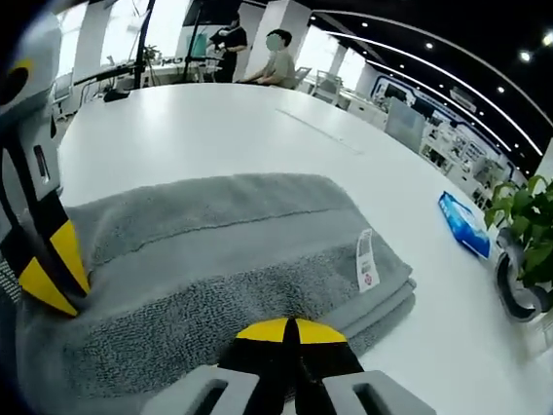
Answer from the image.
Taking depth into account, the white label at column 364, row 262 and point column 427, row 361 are 11 centimetres apart.
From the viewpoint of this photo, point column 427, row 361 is 10 centimetres away.
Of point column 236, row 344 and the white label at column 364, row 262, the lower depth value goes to point column 236, row 344.
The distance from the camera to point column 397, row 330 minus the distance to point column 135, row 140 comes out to -12 centimetres.
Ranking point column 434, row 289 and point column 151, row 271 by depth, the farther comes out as point column 434, row 289.
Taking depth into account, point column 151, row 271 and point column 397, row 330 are 18 centimetres apart.
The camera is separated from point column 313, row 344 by 7 centimetres.
